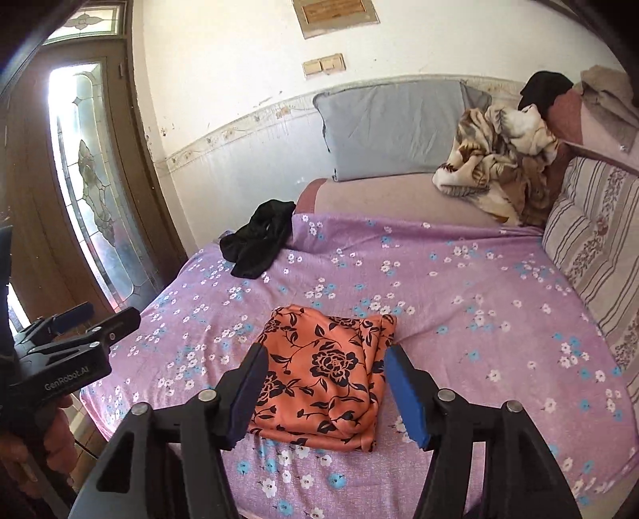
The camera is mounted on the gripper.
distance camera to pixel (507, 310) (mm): 392
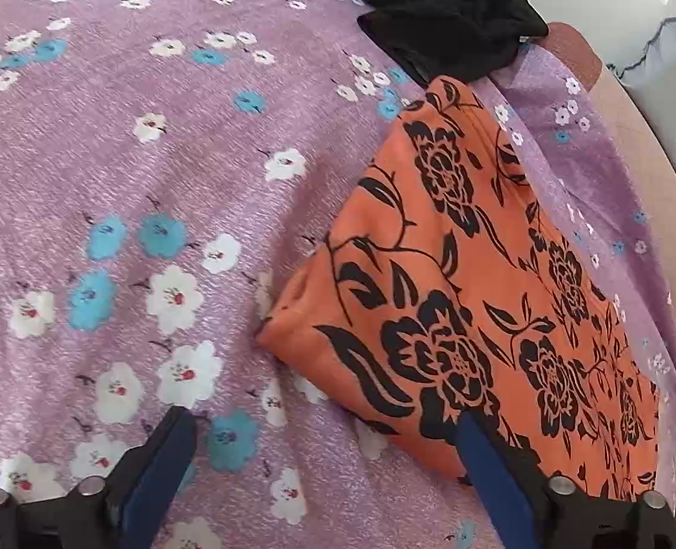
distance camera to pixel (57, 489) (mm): 74
